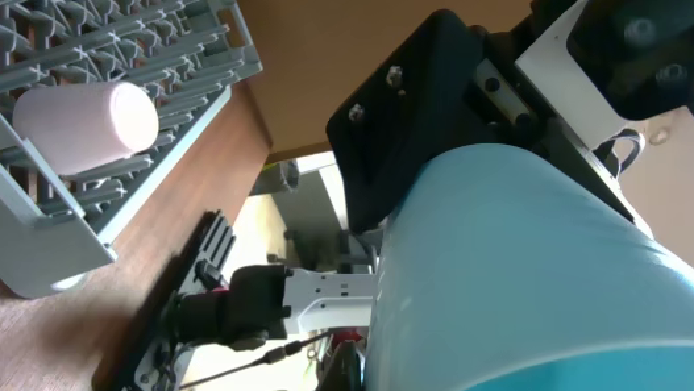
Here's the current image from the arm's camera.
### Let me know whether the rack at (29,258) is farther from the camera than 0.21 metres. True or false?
True

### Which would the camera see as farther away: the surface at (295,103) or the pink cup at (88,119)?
surface at (295,103)

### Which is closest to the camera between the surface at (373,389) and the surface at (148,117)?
surface at (373,389)

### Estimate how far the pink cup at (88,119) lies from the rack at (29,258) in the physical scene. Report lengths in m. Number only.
0.120

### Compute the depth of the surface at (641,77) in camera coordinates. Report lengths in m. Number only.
0.144

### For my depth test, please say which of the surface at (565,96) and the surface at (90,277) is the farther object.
surface at (90,277)

